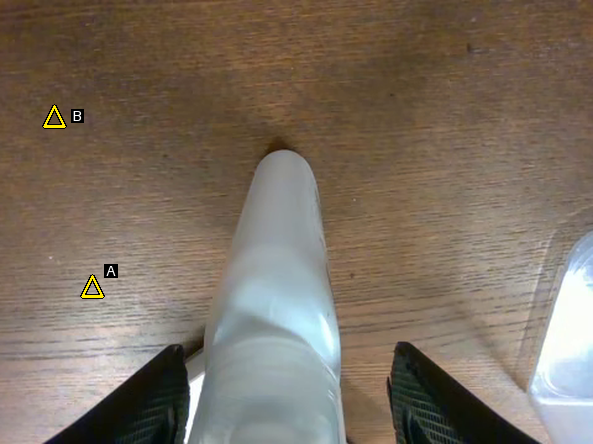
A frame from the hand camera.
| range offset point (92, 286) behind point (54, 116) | 34 millimeters |
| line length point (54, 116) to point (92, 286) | 84 millimeters |
